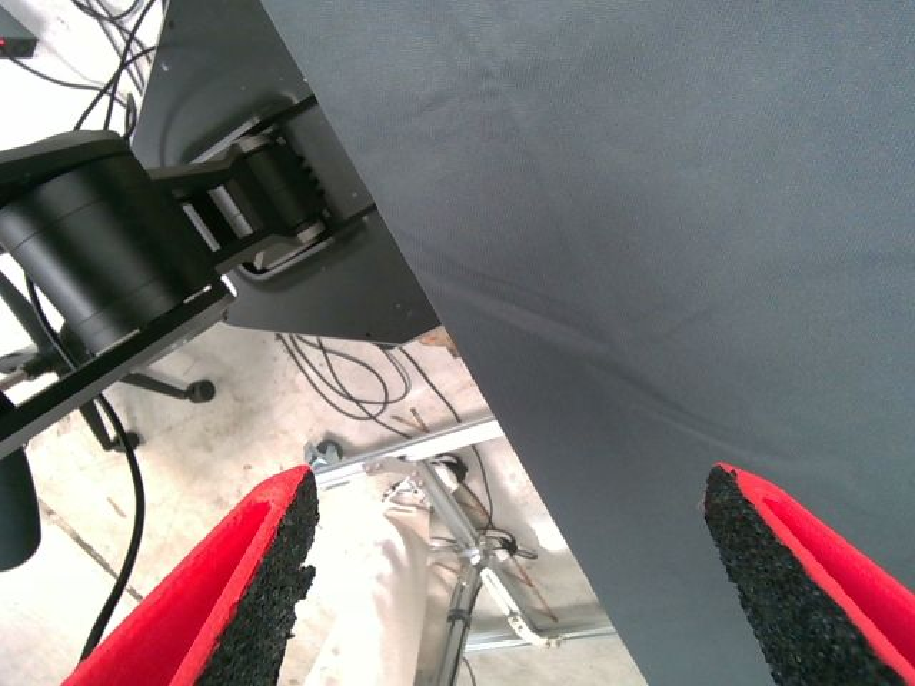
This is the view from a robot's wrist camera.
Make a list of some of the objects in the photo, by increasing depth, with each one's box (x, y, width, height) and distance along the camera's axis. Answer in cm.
- metal tripod stand: [315, 417, 300, 269], 147.8 cm
- black floor cable: [276, 334, 134, 105], 148.7 cm
- black floor cable: [483, 527, 56, 33], 158.0 cm

